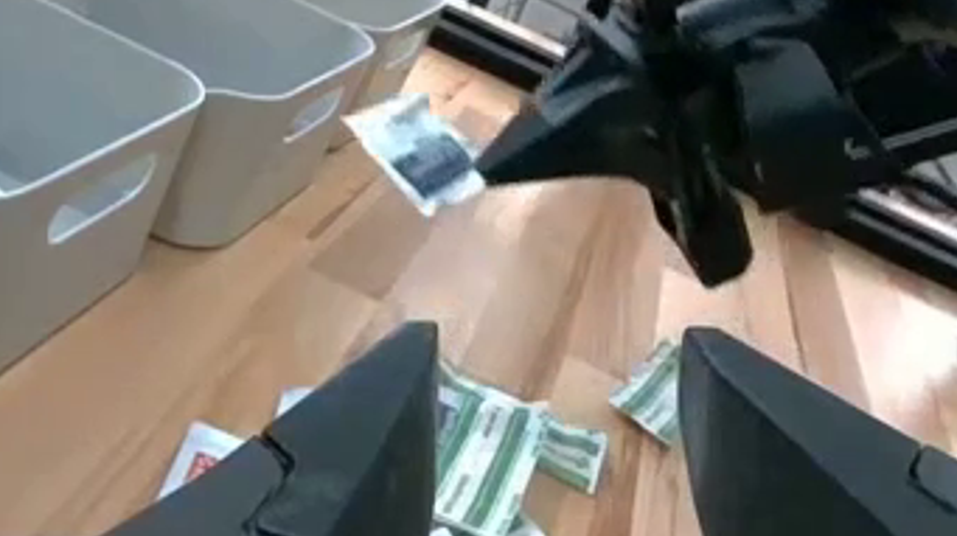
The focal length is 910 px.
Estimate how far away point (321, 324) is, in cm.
38.3
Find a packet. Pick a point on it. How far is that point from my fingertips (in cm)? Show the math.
Where the fingertips would meet: at (566, 383), depth ≈ 11.0 cm
Packet: at (413, 155), depth ≈ 36.7 cm
Forward = object depth − fingertip depth = 36.7 − 11.0 = 25.7 cm
Right of the fingertips ≈ -3.8 cm
Down from the fingertips ≈ -4.7 cm
Straight-line distance = √(forward² + right² + down²) = √(25.7² + (-3.8)² + (-4.7)²) = 26.4 cm
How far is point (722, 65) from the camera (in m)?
0.353
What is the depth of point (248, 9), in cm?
47.9
